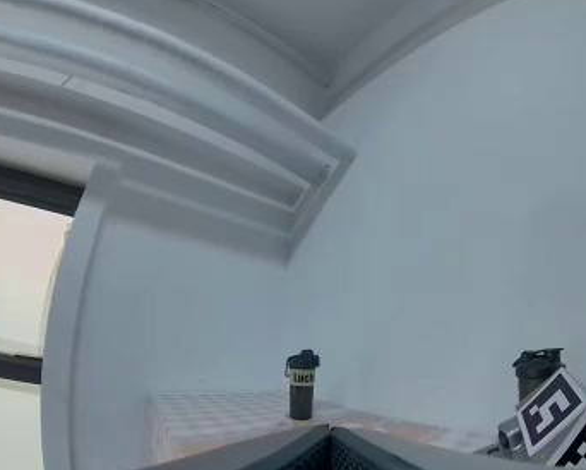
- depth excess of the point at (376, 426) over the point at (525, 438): 0.473 metres.
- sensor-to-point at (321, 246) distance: 1.247 metres.
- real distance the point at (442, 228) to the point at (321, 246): 0.610 metres.
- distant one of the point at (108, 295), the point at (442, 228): The point at (108, 295).
